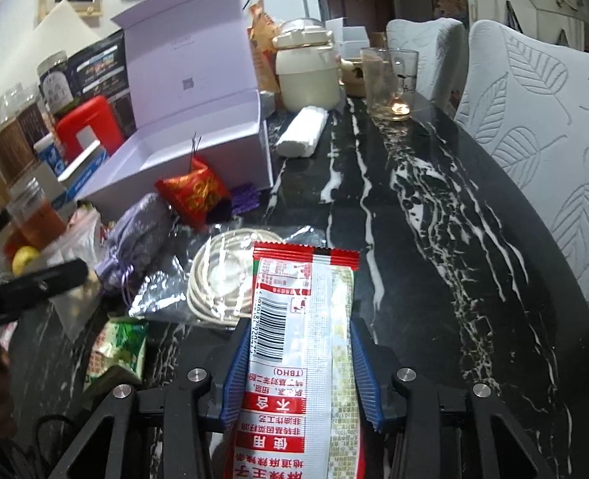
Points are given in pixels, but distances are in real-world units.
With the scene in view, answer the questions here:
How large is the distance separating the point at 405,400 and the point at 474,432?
0.03 meters

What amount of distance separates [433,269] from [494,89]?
13.89 inches

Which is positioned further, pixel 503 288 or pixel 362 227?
pixel 362 227

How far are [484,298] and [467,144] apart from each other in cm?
24.4

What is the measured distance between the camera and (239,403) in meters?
0.08

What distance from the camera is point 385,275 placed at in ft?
0.52

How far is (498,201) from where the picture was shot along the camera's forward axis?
7.53 inches

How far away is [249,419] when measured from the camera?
8.4 centimetres

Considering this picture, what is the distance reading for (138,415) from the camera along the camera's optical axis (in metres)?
0.06

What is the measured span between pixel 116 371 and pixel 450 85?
68.5 cm

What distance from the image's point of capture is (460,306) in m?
0.13

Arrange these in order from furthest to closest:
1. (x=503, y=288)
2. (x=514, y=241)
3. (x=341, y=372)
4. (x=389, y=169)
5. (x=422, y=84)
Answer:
(x=422, y=84) > (x=389, y=169) > (x=514, y=241) > (x=503, y=288) > (x=341, y=372)

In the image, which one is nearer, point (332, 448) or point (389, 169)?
point (332, 448)

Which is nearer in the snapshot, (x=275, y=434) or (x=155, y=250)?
(x=275, y=434)

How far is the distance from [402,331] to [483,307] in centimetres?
5.8

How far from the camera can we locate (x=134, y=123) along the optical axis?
15.25 inches

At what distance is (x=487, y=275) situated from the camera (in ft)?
0.46

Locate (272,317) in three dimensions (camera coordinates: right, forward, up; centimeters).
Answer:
(-1.0, 11.4, -3.5)

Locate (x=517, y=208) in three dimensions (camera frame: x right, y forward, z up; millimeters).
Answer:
(212, 181, 33)

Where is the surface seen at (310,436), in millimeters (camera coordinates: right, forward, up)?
(6, 81, -76)

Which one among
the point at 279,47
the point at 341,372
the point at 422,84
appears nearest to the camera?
the point at 341,372

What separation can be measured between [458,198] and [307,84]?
27.3 cm

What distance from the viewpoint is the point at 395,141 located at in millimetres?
289
